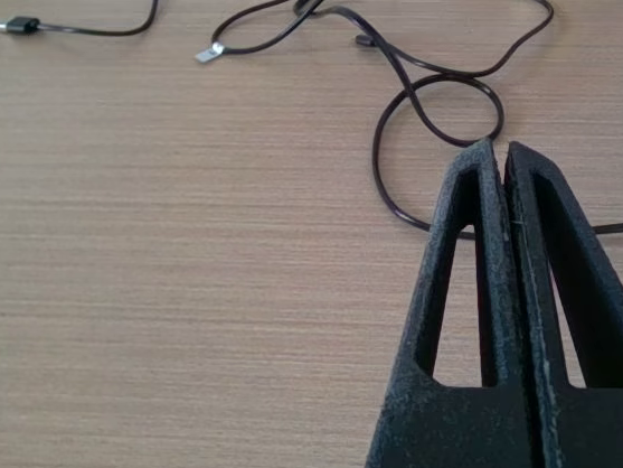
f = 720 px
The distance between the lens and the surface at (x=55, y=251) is 368 millimetres.
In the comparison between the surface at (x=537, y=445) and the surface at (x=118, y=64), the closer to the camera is the surface at (x=537, y=445).
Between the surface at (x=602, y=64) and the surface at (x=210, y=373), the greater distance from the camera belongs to the surface at (x=602, y=64).
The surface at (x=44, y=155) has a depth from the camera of 417 millimetres.
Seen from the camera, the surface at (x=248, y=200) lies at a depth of 368 millimetres.
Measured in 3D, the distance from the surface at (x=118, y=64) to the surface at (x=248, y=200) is 156 millimetres.
